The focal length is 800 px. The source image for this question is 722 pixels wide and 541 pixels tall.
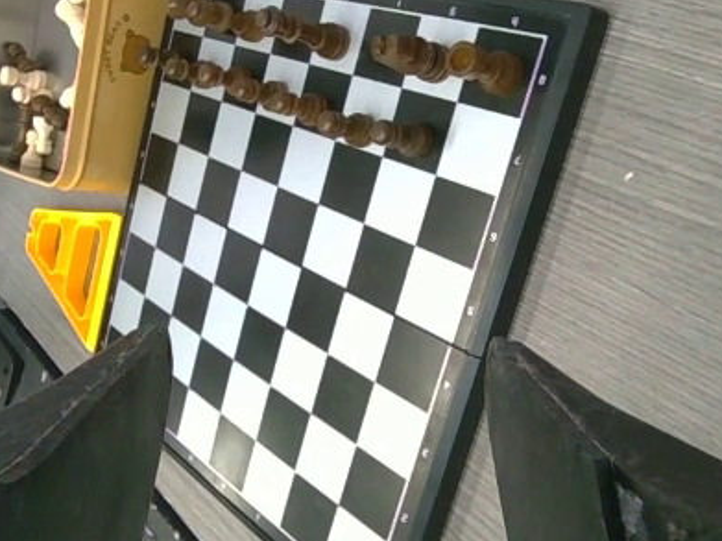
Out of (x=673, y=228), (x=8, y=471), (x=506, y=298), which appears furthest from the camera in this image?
(x=506, y=298)

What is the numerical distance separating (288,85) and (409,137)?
0.09m

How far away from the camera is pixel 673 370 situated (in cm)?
28.9

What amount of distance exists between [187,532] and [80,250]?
21.1 centimetres

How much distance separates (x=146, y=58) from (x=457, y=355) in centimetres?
27.7

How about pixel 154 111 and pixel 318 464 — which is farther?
pixel 154 111

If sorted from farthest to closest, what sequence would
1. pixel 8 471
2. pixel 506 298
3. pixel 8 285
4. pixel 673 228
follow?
pixel 8 285 > pixel 506 298 > pixel 673 228 > pixel 8 471

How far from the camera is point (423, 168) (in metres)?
0.35

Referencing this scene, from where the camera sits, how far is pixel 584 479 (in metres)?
0.09

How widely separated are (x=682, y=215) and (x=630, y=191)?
21 mm

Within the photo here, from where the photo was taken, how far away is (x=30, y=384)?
0.63m

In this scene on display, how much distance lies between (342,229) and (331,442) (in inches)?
3.96

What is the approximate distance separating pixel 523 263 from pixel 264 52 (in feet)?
0.61

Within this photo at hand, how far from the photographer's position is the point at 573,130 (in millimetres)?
315

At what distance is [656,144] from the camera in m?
0.29

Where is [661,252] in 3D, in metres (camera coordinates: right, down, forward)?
(0.109, -0.007, 0.292)

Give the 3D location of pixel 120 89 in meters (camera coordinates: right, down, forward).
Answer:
(-0.149, -0.113, 0.491)

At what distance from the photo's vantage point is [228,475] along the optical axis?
1.412 feet

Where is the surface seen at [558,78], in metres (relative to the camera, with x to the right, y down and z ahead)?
(0.075, -0.073, 0.305)

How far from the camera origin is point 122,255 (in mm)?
509

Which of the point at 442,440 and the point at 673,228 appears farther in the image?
the point at 442,440

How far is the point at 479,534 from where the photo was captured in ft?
1.12
